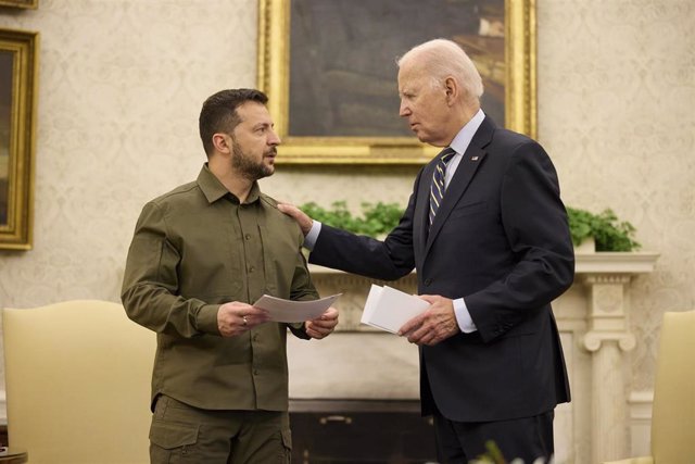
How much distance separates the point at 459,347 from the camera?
279 cm

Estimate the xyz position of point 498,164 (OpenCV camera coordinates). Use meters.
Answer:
(0.46, -0.20, 2.85)

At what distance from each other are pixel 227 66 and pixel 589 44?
211 cm

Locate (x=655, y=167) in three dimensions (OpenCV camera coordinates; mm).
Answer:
(1758, -366, 5414)

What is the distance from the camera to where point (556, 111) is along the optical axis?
5477 millimetres

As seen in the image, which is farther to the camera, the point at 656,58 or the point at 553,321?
the point at 656,58

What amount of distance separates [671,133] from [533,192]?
299 cm

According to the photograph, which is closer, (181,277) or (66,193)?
(181,277)

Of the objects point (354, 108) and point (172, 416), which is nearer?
point (172, 416)

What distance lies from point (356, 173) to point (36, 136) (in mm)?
1834

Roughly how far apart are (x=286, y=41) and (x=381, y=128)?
743 mm

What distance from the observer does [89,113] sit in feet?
18.1

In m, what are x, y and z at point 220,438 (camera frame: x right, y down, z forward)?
(-0.35, 0.57, 2.62)

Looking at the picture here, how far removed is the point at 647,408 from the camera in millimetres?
5285

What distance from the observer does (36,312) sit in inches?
139

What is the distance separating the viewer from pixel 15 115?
210 inches

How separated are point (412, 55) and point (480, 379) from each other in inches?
42.4

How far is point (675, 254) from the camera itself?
539 centimetres

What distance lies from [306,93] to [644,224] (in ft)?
6.80

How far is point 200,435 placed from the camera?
2605mm

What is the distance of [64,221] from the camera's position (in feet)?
17.9
